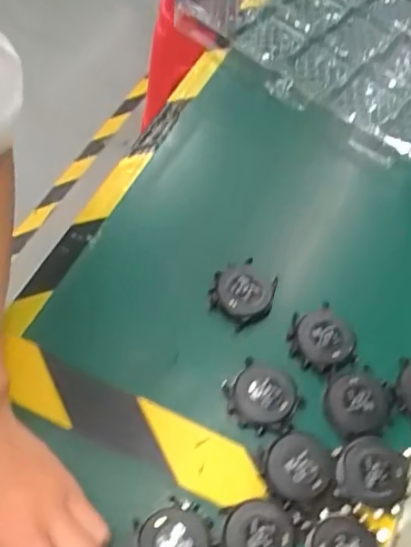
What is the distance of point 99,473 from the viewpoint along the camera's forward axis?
367mm

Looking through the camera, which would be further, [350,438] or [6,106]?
[6,106]

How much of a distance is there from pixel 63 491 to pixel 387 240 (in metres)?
0.40

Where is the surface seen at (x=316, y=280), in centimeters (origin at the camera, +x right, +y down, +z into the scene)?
(12.9, 0.8, 67.2)

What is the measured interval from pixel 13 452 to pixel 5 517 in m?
0.04

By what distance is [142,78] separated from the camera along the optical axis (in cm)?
175.1

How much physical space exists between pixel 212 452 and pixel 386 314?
0.33 metres

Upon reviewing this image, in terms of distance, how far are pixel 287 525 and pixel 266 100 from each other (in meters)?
0.40

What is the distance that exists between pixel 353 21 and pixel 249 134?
16.9 centimetres

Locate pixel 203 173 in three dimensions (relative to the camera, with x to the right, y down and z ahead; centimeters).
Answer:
(-0.2, -12.1, 71.1)

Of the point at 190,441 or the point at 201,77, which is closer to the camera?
the point at 190,441

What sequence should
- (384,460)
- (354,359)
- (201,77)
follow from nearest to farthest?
(384,460) < (354,359) < (201,77)

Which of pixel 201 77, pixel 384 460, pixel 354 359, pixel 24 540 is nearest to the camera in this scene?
pixel 24 540

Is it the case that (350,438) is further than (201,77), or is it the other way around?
(201,77)

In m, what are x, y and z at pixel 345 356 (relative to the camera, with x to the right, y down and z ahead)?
(0.100, 0.060, 0.412)

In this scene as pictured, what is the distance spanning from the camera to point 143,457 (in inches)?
14.84

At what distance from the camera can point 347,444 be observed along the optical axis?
0.38 meters

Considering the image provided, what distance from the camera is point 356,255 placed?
621mm

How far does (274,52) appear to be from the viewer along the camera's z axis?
0.59m

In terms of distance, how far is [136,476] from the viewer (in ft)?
1.19

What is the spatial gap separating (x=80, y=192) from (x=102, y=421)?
55.10 inches

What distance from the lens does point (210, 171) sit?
70.1 centimetres

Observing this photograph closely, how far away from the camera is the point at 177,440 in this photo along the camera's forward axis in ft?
1.26
